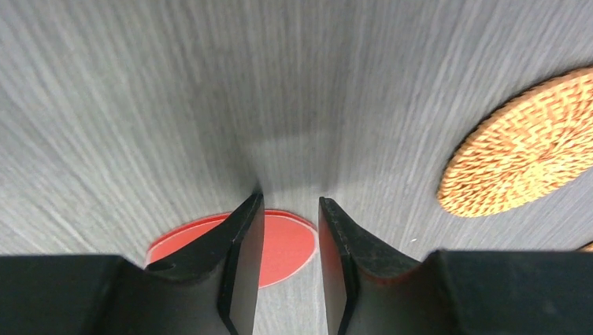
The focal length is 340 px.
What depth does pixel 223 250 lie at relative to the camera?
0.084m

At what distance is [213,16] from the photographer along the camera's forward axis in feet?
0.288

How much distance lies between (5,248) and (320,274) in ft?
0.534

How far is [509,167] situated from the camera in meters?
0.166

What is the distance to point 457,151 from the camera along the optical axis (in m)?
0.155

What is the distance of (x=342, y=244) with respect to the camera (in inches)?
3.52

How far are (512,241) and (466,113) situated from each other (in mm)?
178

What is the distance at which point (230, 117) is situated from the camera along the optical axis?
11.3cm

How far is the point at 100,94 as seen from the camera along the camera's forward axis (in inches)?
3.78

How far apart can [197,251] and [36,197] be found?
76mm

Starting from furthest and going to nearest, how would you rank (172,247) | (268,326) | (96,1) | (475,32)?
(268,326), (172,247), (475,32), (96,1)

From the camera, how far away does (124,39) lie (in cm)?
8.6

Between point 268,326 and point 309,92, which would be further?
point 268,326

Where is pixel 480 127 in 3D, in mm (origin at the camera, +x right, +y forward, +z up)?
(79, 144, 17)

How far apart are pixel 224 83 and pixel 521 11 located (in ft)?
0.325

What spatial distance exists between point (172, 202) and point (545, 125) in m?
0.162

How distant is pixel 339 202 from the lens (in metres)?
0.166

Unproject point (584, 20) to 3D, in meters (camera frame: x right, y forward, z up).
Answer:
(0.102, 0.118, 0.052)

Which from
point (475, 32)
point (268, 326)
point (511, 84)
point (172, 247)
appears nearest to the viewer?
point (475, 32)

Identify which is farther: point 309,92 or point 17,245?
point 17,245

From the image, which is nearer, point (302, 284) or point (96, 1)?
point (96, 1)

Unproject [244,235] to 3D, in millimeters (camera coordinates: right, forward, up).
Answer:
(-15, 96, -19)
